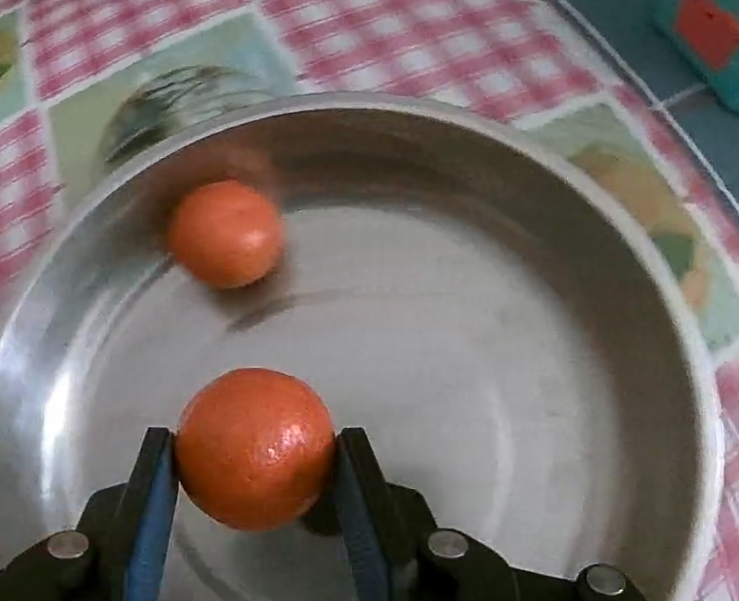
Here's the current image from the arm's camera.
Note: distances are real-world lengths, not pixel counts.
[request] What's the as-the-crow-flies distance from pixel (225, 185) to pixel (424, 408)? No need to be exact. Tell me briefly.
[reply] Roughly 10 centimetres.
[request] Tell me which of pixel (462, 582) and pixel (668, 206) is more distant from the lens. Tell me briefly.
[reply] The more distant is pixel (668, 206).
[request] Judge whether pixel (107, 357) lies more than 10 centimetres away from the camera. (yes/no)
[reply] Yes
[request] Not the pixel distance, the real one: how far is pixel (508, 393) from pixel (668, 206)? No need to be exact. Tell me briefly.
[reply] Around 11 centimetres.
[request] Please report the distance between the lens and pixel (424, 408). No need to be exact. Tell me briefly.
[reply] It's 17 centimetres away.
[request] Say the depth of pixel (225, 185). No need to be exact. Tell me briefly.
[reply] Somewhere near 17 centimetres.
